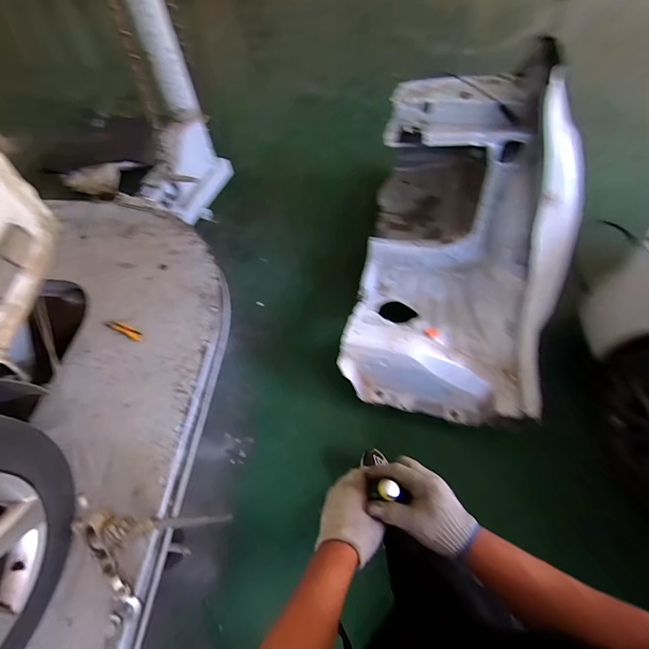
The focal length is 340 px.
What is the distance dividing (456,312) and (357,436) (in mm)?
694

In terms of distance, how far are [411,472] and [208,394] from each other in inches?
34.61

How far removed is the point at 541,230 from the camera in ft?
4.395

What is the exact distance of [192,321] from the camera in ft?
3.940

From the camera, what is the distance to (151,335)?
3.904 feet

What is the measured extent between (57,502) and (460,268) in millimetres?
1600

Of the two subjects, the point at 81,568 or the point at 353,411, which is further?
the point at 353,411

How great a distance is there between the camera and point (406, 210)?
1.900 meters

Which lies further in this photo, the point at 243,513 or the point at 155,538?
the point at 243,513

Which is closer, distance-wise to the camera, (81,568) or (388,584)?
(388,584)

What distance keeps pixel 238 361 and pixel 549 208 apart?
4.709 feet

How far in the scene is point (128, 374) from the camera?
3.644 ft

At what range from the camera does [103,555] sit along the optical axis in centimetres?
77.8

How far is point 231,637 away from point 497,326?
153.6 cm

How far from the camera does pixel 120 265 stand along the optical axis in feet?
4.556

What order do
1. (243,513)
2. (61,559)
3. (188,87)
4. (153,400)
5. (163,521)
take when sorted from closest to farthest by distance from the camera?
1. (61,559)
2. (163,521)
3. (153,400)
4. (243,513)
5. (188,87)

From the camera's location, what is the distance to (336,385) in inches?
57.68

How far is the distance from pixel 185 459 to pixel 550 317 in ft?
4.913

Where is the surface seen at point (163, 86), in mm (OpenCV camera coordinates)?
(-738, -1091, 1559)

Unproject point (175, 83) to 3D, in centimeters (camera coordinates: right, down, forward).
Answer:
(-68.7, -111.2, 157.2)

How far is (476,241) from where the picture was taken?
153.5 centimetres

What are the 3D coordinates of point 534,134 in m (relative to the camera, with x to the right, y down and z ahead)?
(0.802, -0.725, 1.299)

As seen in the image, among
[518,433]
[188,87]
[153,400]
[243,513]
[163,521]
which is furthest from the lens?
[188,87]
